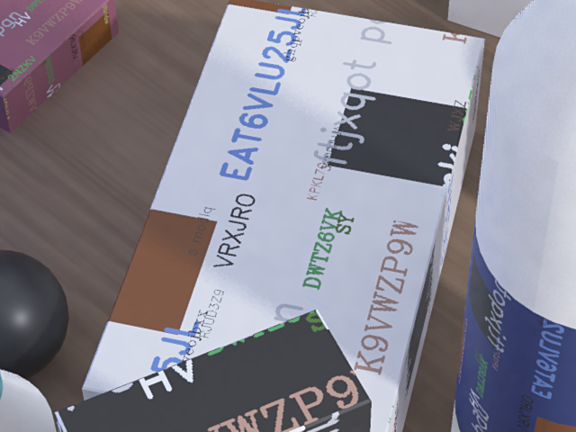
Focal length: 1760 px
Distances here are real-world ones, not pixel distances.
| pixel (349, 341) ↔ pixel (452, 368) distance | 8 cm |
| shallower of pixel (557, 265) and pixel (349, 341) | Pixel (557, 265) |
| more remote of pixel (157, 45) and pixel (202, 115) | Pixel (157, 45) |
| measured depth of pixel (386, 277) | 71 cm |
